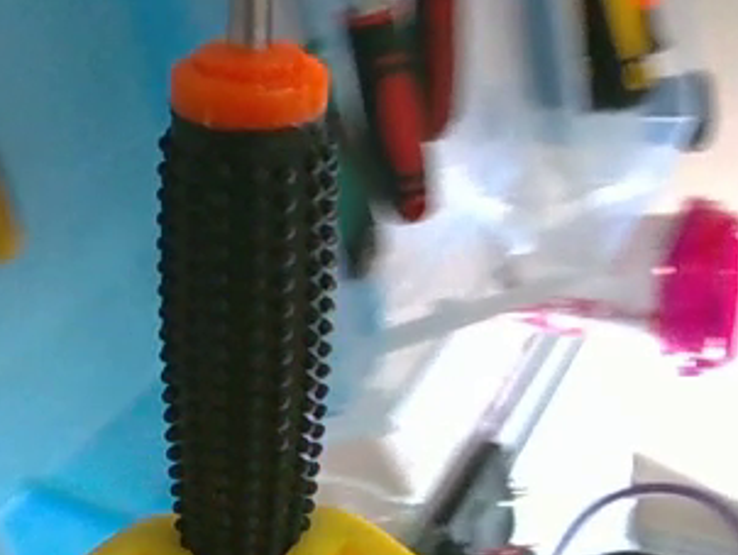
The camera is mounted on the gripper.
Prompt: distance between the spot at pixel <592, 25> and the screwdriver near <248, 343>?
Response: Estimated: 23.7 cm.

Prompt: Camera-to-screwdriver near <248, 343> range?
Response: The screwdriver near <248, 343> sits about 7.3 cm away.

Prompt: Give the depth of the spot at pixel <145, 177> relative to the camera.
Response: Somewhere near 30.3 cm.

